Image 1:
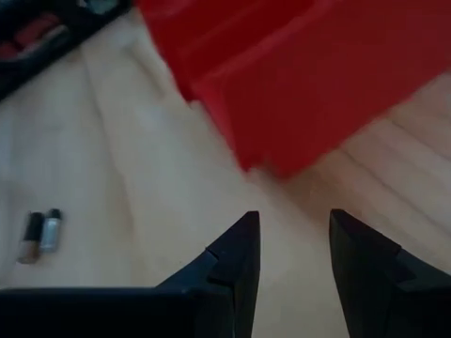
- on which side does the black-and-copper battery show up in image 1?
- left
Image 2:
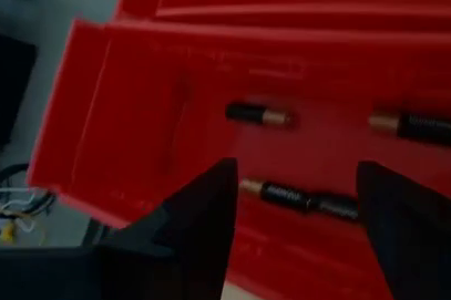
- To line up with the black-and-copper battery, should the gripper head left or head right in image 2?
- right
